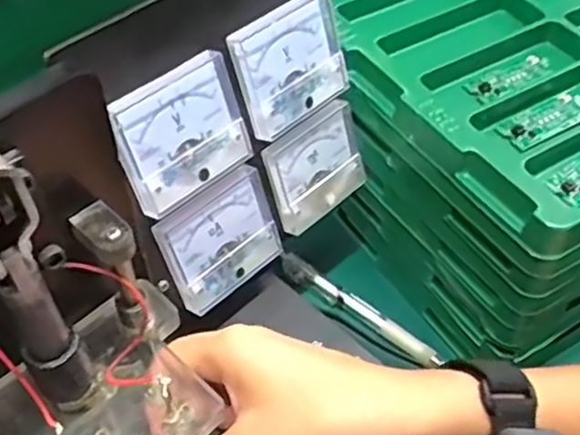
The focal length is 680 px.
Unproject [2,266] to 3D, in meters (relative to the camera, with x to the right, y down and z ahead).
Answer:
(-0.087, 0.015, 0.202)

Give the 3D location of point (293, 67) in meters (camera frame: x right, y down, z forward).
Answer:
(0.002, -0.079, 0.371)

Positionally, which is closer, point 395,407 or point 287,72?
point 395,407

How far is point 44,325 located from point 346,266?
0.307 meters

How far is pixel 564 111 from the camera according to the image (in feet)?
1.312

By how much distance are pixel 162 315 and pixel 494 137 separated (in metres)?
0.208

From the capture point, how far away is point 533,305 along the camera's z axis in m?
0.364

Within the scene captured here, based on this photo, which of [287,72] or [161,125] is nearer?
[161,125]

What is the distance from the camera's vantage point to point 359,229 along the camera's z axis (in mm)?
494

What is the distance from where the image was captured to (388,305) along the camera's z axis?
0.488 metres

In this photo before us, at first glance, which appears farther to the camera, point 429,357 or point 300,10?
point 429,357

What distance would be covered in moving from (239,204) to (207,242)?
2.8cm

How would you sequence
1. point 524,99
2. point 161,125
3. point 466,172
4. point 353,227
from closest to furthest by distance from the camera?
1. point 161,125
2. point 466,172
3. point 524,99
4. point 353,227

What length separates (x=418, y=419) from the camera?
287 millimetres

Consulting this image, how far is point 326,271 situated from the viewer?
0.532 meters

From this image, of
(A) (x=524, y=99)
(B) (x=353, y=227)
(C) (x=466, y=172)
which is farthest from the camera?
(B) (x=353, y=227)

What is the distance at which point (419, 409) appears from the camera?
29.0 centimetres

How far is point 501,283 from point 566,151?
3.09 inches

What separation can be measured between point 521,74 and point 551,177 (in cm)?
9.2

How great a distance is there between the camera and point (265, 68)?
0.358 meters

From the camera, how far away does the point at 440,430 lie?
285mm

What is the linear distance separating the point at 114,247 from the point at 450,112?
21.2cm

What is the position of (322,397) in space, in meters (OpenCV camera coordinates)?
(0.014, 0.078, 0.285)
